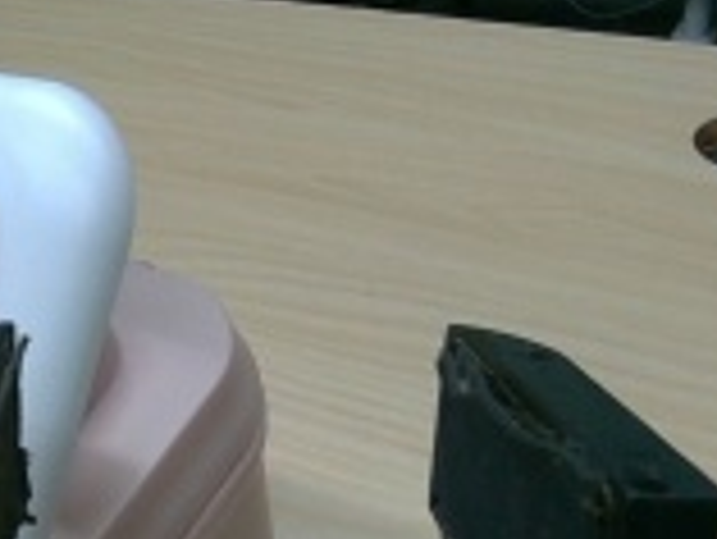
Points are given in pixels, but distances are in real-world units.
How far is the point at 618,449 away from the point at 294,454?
277 mm

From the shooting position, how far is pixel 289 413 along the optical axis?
36.3 centimetres

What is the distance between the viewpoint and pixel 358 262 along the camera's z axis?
43.0 cm

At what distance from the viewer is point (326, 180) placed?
477 millimetres

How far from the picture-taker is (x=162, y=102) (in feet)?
1.787

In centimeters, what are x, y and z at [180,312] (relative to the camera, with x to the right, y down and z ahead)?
(-3.4, 0.8, 18.8)

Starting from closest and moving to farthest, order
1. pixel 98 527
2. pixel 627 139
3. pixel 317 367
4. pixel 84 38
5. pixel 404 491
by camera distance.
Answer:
pixel 98 527, pixel 404 491, pixel 317 367, pixel 627 139, pixel 84 38

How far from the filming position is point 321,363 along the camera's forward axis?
38.4cm

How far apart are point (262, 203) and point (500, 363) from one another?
37.8cm

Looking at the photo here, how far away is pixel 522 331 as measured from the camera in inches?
15.54

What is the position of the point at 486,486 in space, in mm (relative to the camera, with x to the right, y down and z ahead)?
(11, 19, 91)

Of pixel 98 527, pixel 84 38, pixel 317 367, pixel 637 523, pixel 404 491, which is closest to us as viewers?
pixel 637 523

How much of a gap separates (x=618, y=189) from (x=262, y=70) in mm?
207

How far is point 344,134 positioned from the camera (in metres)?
0.510

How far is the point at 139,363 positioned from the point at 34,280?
0.155ft

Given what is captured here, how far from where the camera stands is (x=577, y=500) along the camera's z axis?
76mm

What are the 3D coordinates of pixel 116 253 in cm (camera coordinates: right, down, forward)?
(-3.4, -0.2, 13.8)

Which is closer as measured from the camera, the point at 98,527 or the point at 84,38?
the point at 98,527

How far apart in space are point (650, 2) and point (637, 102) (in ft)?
5.033

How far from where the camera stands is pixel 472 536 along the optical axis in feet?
0.307

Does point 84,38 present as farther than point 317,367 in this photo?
Yes

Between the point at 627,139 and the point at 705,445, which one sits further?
the point at 627,139

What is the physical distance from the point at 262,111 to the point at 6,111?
394 mm
